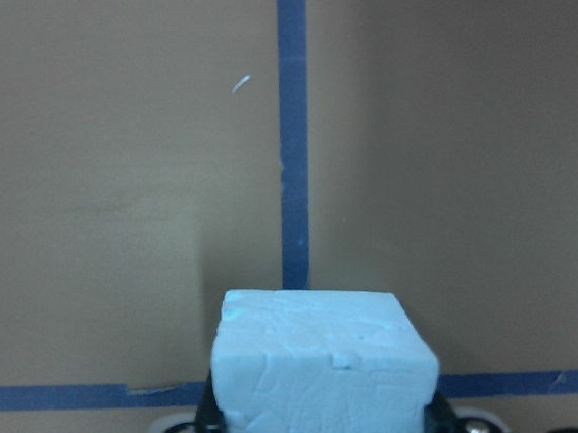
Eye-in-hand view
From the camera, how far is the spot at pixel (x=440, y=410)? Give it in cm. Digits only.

12.7

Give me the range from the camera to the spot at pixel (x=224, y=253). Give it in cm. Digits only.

17.3

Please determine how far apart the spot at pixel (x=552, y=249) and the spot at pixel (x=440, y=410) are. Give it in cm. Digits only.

8.6

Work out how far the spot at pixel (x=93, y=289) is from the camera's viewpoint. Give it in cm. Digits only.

17.3

